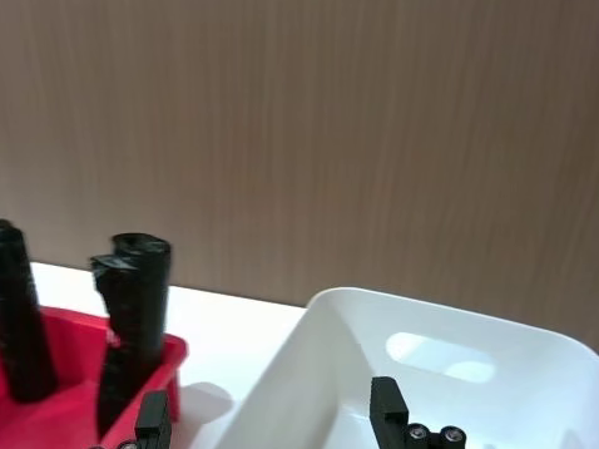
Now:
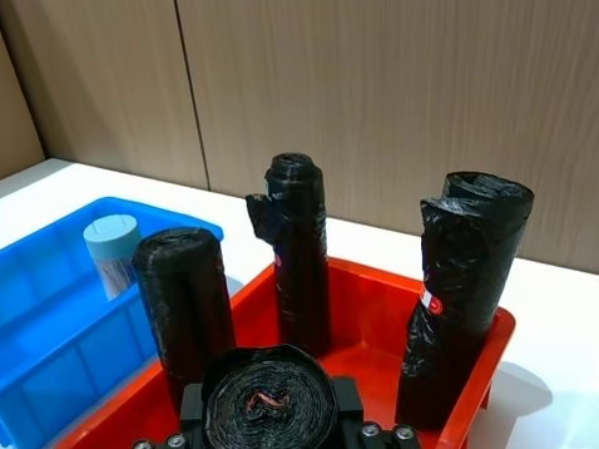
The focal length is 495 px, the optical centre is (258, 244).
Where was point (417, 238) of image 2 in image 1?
hidden
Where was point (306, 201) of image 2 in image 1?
[8, 260]
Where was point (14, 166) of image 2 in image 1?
out of view
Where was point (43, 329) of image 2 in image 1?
out of view
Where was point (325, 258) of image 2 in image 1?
[36, 309]
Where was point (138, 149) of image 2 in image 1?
out of view
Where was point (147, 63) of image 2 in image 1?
out of view
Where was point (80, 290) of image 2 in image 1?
out of view
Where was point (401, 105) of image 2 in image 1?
[129, 171]
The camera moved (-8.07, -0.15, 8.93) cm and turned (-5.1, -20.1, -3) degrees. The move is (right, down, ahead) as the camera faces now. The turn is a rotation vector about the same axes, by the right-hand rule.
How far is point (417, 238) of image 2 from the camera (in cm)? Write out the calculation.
Same point in image 1: hidden, so can't triangulate
Estimated depth ≈ 54.4 cm
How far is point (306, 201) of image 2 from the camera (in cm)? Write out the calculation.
Same point in image 1: (8, 260)
Lens distortion: small
With the camera's turn undone = (8, 260) rotated by (5.1, 20.1, 3) degrees = (200, 209)
Parallax in x = 200 - 306 = -106 px
Pixels from centre = 200 - 258 = -58 px
Depth = (focal length · move right - pixels from centre · move ahead) / parallax = (495 · (-8.07) - (-58) · 8.93) / (-106) = (-3994.65 - (-517.94)) / (-106) = -3476.71 / (-106) = 32.8 cm
